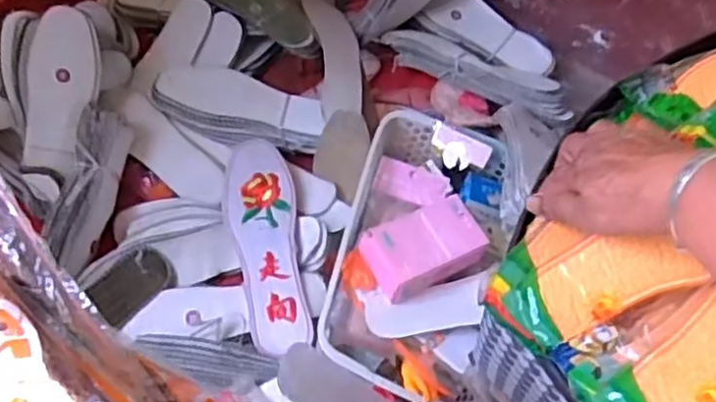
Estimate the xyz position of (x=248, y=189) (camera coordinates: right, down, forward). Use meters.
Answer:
(-0.123, -0.013, 0.791)

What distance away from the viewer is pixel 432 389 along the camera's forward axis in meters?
0.680

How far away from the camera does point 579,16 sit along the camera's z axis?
2.997 feet

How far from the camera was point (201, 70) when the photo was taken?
86.4 centimetres

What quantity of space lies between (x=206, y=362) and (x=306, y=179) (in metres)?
0.244

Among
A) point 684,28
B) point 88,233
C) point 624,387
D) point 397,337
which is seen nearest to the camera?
point 624,387

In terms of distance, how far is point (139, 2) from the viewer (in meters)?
0.910

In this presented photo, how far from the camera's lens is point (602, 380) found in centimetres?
42.7

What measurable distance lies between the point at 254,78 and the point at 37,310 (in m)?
0.668

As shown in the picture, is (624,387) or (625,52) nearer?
(624,387)

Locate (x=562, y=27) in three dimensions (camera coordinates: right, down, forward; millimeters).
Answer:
(274, -233, 941)

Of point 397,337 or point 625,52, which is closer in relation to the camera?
point 397,337

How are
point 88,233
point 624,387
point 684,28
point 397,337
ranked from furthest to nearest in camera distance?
point 684,28, point 88,233, point 397,337, point 624,387

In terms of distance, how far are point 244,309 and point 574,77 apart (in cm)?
56.5

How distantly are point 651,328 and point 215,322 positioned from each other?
1.424 feet

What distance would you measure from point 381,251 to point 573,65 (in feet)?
1.538

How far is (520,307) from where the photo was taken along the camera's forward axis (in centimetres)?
46.1

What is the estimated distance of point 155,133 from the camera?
832 millimetres

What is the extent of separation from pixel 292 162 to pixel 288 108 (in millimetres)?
65

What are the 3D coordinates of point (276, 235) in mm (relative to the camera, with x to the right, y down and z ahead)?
(-90, 38, 770)

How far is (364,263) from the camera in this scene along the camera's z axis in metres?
0.714

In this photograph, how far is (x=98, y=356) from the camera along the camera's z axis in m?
0.266

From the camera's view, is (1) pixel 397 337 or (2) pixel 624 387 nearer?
(2) pixel 624 387
